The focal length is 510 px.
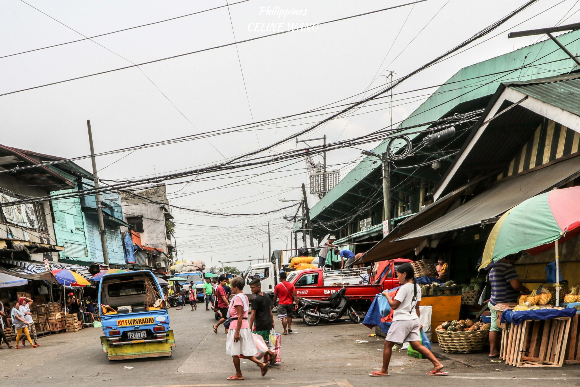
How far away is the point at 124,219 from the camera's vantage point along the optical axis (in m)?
56.1

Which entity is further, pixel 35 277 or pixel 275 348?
pixel 35 277

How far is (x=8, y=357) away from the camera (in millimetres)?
13516

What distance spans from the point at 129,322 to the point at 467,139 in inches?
336

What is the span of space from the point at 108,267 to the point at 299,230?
82.0 feet

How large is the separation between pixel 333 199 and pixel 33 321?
19549 mm

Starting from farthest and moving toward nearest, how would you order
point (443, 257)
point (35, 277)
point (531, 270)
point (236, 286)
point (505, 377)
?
1. point (35, 277)
2. point (443, 257)
3. point (531, 270)
4. point (236, 286)
5. point (505, 377)

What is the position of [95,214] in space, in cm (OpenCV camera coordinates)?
(-1300, 137, 3422)

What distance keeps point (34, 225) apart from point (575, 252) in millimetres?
23106

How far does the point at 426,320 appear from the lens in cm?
1068

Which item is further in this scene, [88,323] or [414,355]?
[88,323]

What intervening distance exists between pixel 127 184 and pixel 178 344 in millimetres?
5552

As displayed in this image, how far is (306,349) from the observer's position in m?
12.0

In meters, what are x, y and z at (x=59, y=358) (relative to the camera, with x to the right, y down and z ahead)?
(-5.68, 4.06, 12.59)

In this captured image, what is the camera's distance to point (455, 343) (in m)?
9.34

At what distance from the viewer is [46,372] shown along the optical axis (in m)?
10.2

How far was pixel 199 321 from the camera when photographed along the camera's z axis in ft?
72.9

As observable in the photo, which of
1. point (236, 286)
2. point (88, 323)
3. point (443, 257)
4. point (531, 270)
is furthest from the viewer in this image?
point (88, 323)

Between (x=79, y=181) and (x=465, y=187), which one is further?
(x=79, y=181)

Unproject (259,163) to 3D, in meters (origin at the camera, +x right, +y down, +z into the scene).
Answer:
(-0.86, -0.85, 14.59)

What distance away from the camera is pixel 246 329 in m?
8.18

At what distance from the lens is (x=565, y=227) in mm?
6723

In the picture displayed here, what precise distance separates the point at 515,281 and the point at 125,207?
6205 centimetres
